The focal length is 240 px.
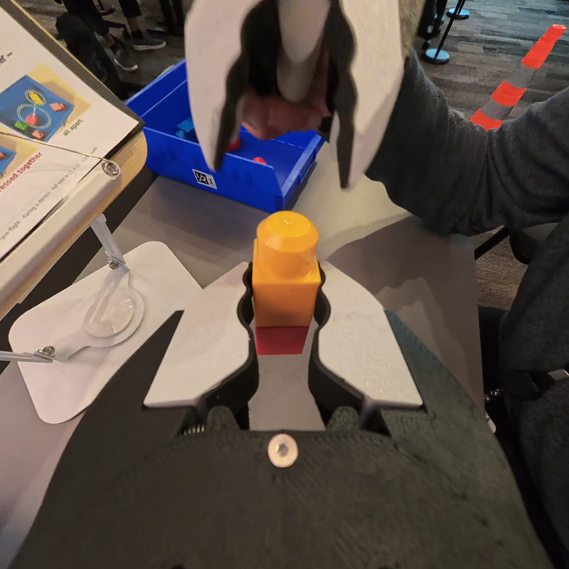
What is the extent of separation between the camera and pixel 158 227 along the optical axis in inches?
15.65

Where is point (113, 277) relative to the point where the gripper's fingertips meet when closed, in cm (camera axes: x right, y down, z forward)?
(-24.9, 0.0, 20.4)

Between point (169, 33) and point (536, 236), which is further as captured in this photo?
point (169, 33)

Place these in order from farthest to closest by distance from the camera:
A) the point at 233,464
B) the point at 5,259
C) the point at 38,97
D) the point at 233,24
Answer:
the point at 38,97, the point at 5,259, the point at 233,24, the point at 233,464

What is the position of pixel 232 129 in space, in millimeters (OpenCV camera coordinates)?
(-23, -68, 104)

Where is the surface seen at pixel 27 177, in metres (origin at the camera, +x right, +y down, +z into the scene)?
(-0.190, -0.079, 0.176)

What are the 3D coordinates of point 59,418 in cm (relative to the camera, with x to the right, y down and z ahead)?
(-25.5, 15.2, 27.1)

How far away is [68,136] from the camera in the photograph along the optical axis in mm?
196

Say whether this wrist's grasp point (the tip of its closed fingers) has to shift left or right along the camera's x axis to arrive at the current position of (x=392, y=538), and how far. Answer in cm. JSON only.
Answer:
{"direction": "right", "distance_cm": 1.8}

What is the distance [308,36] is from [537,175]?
29.3 cm

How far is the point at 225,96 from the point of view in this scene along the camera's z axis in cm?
9.3

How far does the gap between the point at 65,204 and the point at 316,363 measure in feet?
0.730

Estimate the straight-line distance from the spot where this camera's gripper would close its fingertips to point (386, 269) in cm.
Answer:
27.4

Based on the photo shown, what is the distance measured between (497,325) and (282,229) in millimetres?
459

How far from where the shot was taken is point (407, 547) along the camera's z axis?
0.038m

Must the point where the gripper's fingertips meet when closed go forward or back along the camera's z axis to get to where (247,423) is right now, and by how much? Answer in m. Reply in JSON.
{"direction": "forward", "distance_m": 0.131}

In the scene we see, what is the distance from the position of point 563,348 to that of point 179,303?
0.435 m

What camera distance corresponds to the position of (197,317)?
0.088 m

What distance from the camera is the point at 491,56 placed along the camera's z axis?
88.92 inches

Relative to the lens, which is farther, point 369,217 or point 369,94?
point 369,217

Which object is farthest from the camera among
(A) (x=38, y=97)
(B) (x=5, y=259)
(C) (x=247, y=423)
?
(C) (x=247, y=423)

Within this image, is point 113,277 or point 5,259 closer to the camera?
point 5,259

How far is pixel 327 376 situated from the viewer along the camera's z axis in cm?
6.8

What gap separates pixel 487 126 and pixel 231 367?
5.111 feet

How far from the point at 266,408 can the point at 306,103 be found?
296 mm

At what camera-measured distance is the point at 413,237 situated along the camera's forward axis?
15.50 inches

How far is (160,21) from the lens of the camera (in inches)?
98.57
